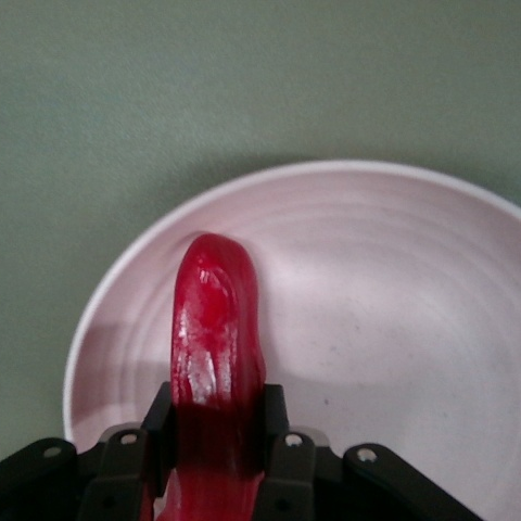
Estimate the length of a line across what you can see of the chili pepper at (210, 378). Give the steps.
Actual span ~ 3.0 cm
Edges: (171, 376), (264, 382)
Span in the image = sqrt((264 - 171)**2 + (382 - 376)**2) = 93 px
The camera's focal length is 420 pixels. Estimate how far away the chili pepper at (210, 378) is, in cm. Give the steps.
Distance from the camera = focal length * actual span / span in the image = 420 * 3.0 / 93 = 13.5 cm
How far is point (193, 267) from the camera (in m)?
0.132
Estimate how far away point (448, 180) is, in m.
0.126
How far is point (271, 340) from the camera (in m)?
0.158
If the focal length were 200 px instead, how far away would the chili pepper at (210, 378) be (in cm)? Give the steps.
Distance from the camera = focal length * actual span / span in the image = 200 * 3.0 / 93 = 6.5 cm
